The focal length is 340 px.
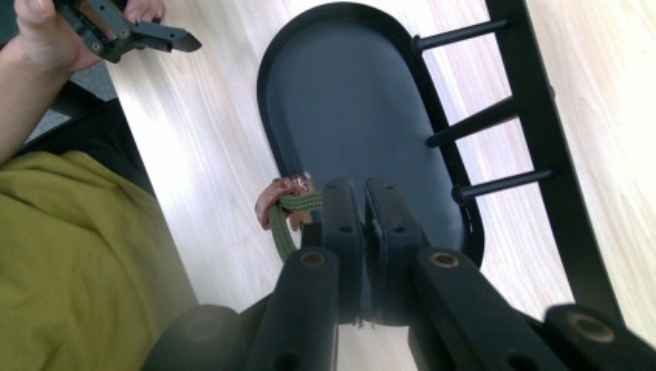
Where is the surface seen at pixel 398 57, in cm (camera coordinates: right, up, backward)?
(6.8, 12.2, -31.9)

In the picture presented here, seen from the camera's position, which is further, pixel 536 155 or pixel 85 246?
pixel 85 246

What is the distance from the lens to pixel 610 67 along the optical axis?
312 millimetres

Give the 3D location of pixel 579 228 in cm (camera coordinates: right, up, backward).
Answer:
(9.9, -1.6, -13.1)

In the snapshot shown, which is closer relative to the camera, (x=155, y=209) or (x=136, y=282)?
(x=136, y=282)

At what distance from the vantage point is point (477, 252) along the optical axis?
0.988 ft

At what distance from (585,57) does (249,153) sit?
0.331 m

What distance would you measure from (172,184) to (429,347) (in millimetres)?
321

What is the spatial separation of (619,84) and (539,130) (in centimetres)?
26.6

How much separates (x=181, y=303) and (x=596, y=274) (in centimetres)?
39.5

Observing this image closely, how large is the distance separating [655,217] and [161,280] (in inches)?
20.07

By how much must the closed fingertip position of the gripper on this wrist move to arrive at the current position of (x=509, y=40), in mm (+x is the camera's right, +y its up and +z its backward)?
(69, 70, -29)

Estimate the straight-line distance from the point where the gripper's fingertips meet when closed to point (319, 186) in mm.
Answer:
217

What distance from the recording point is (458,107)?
1.051 feet

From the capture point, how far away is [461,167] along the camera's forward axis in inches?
11.62

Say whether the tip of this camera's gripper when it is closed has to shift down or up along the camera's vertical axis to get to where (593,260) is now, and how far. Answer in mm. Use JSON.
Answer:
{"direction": "down", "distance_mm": 21}

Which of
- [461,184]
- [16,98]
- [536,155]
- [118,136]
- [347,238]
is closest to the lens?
[347,238]

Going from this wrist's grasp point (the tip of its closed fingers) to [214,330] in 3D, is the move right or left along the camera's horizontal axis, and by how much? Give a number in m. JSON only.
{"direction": "left", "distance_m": 0.028}

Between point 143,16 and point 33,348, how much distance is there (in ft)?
1.128

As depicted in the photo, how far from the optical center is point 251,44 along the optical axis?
0.328 metres

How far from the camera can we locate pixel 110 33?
0.772 feet

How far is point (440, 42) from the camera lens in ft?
0.458

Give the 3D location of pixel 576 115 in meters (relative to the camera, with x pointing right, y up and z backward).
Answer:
(0.236, 0.067, -0.315)

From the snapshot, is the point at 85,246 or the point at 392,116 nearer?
the point at 392,116

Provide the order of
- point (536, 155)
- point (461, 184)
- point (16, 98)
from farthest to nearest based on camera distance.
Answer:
point (16, 98)
point (461, 184)
point (536, 155)

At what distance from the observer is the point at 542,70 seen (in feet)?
0.414

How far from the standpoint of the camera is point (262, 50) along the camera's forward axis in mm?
328
